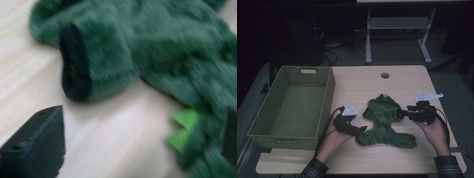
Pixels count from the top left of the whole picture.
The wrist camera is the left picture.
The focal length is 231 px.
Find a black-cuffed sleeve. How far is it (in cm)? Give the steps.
Pixel: (76, 63)
Opposite edges: (81, 21), (104, 95)
Apparent span = sqrt((104 - 81)^2 + (95 - 21)^2) = 77 px
Real span ≈ 5.1 cm
Depth = focal length * real span / apparent span = 231 * 5.1 / 77 = 15.3 cm
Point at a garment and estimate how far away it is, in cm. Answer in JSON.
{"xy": [196, 47], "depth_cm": 16.1}
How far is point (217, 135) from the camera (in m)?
0.141
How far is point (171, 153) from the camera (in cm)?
15.7
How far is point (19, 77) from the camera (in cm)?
18.0
